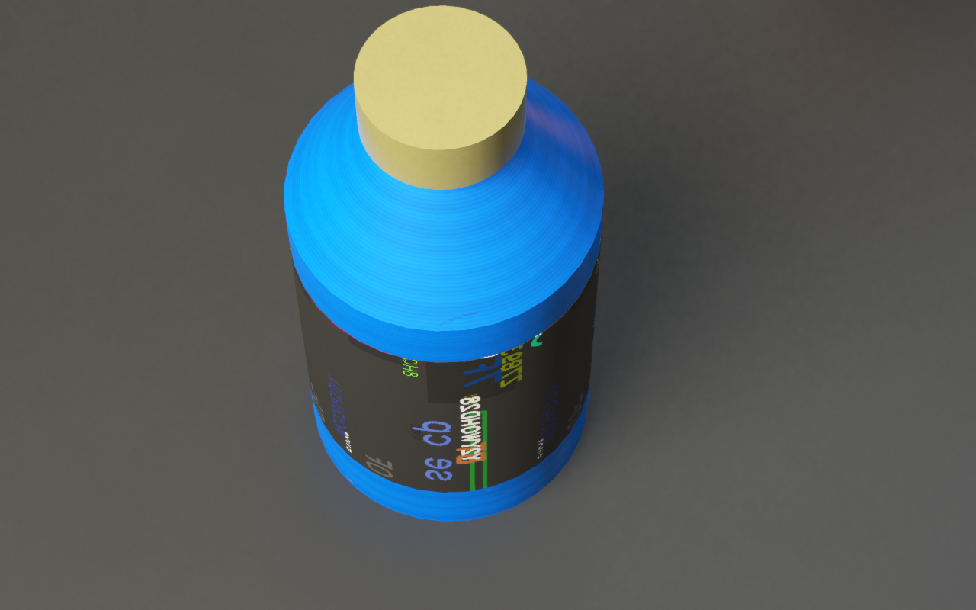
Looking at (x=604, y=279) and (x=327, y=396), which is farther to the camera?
(x=604, y=279)

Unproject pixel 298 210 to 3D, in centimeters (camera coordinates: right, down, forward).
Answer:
(-3.5, -1.7, 44.4)

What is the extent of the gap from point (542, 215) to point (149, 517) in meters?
0.13

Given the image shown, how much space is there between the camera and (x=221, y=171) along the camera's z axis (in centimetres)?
55.3

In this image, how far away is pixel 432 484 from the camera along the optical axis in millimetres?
495

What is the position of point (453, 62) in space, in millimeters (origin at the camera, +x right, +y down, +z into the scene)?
(-6, -42, 419)

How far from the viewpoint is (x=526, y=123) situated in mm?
432

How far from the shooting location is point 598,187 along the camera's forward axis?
1.474 ft

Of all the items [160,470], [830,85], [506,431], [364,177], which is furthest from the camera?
[830,85]

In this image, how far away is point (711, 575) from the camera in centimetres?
50.5

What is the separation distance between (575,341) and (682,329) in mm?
70

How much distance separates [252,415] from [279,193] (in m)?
0.06

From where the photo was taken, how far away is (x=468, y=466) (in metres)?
0.49

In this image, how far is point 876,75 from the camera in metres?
0.57

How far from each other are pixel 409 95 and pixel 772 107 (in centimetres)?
16.6

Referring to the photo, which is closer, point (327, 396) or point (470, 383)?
point (470, 383)

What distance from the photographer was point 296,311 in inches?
21.08
